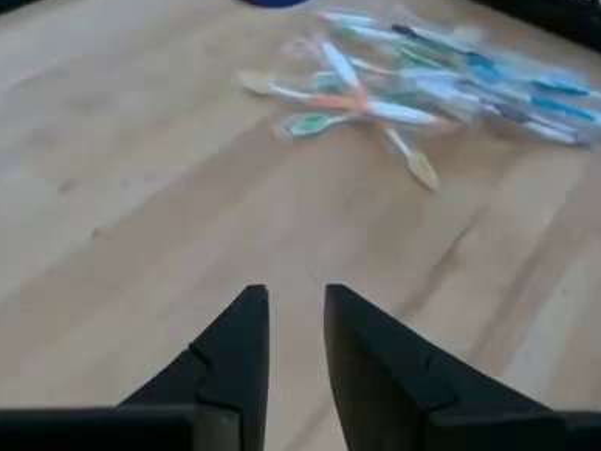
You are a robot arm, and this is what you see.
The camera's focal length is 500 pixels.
Could you figure out which of the spot at pixel [536, 321] and the spot at pixel [454, 56] is farther away? Answer: the spot at pixel [454, 56]
How much distance separates the camera from the spot at pixel [217, 121]? Answer: ~42.7cm
whether the spot at pixel [48, 70] is farther from the viewer than the spot at pixel [254, 211] Answer: yes
In three-dimensional space, how far apart are the spot at pixel [217, 121] and the spot at pixel [454, 56]? Answer: ~26.3cm
i need the depth for the spot at pixel [291, 154] Answer: ~41.4cm
Camera distance of the spot at pixel [61, 151]? Answer: ~38.2cm
